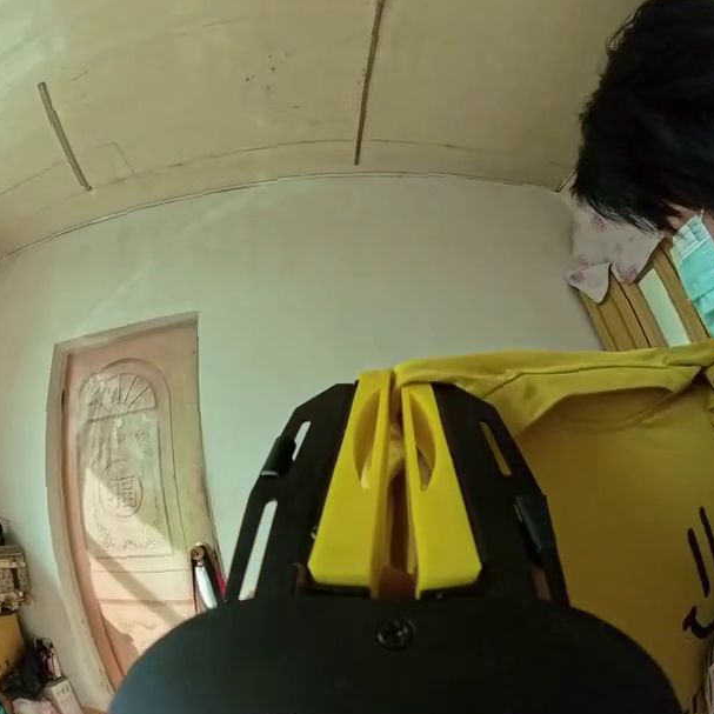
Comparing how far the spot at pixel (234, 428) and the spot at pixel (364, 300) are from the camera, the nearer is the spot at pixel (234, 428).
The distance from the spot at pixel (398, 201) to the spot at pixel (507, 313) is 1.08 m.
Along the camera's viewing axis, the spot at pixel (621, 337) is 1.69 m out.
